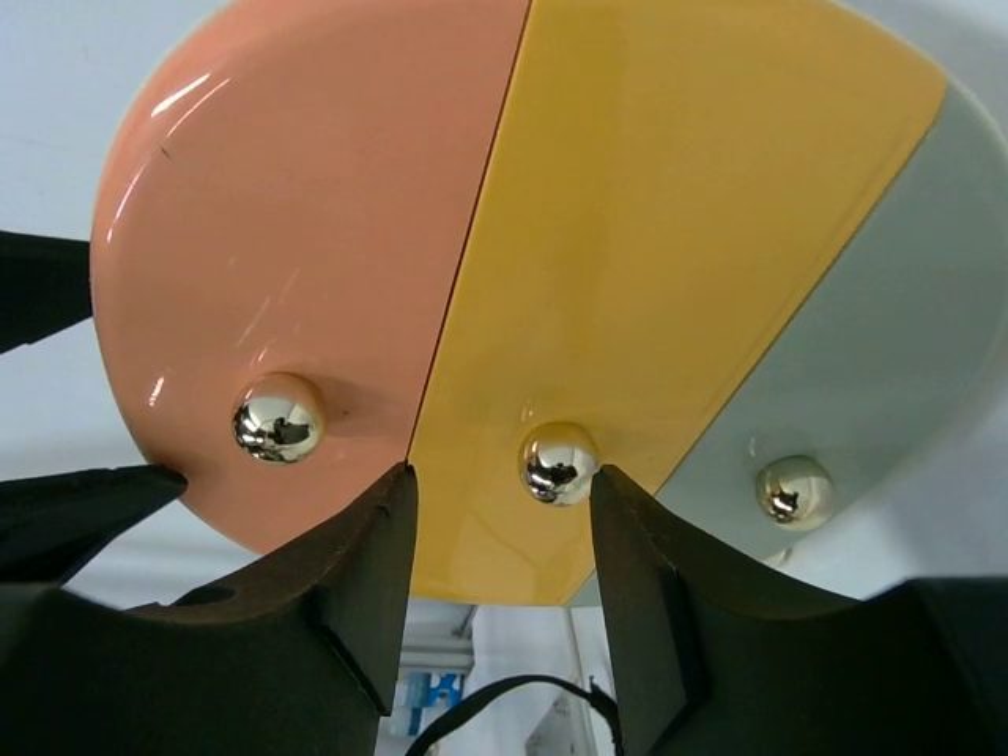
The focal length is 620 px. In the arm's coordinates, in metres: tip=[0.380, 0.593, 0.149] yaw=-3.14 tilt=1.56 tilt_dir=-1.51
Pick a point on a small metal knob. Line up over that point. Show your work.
Small metal knob: pixel (558, 452)
Spot straight below the gripper: (993, 546)
Error right in the image ≈ -0.004 m
Error up in the image ≈ 0.012 m
Image right, in the arm's axes = (cos(yaw), sin(yaw)) = (cos(-3.14), sin(-3.14)) = (-1.000, -0.002)
Image up, in the arm's axes = (-sin(yaw), cos(yaw)) = (0.002, -1.000)
Move = error right · image right + error up · image up = -0.004 · (-1.000, -0.002) + 0.012 · (0.002, -1.000) = (0.004, -0.012) m
Goal = tip + move = (0.380, 0.593) + (0.004, -0.012) = (0.384, 0.581) m
Distance to move = √(0.004² + (-0.012)²) = 0.013 m
Lined up before moving (within 0.02 m)? 0.013 < 0.02, so yes
